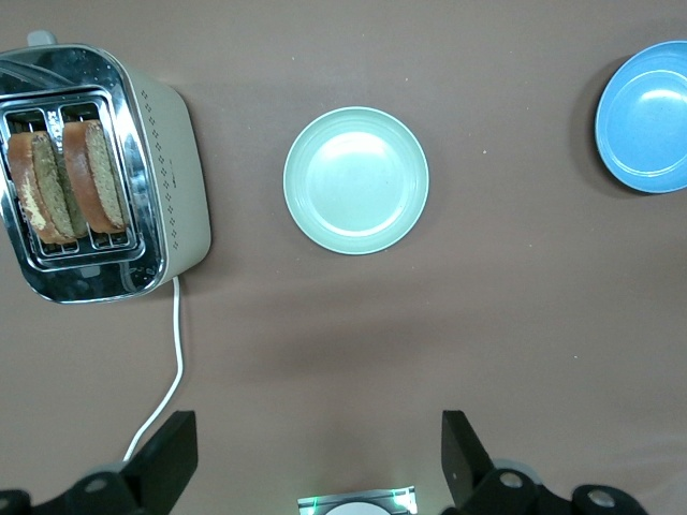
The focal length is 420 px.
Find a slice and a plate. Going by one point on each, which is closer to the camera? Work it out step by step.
Slice: pixel (93, 179), depth ≈ 37.7 cm
Plate: pixel (356, 172), depth ≈ 58.1 cm
Compare the depths: 37.7 < 58.1
Answer: slice
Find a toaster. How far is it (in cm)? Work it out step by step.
Pixel: (56, 85)
Opposite edges: (79, 45), (117, 298)
Size in pixels = √((117 − 79)² + (298 − 45)²) = 256 px
Actual size ≈ 24.5 cm
Depth = focal length × actual size / size in pixels = 420 × 24.5 / 256 = 40.2 cm
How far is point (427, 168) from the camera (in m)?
0.569
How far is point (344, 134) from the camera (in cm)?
56.9
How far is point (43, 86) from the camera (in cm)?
38.6
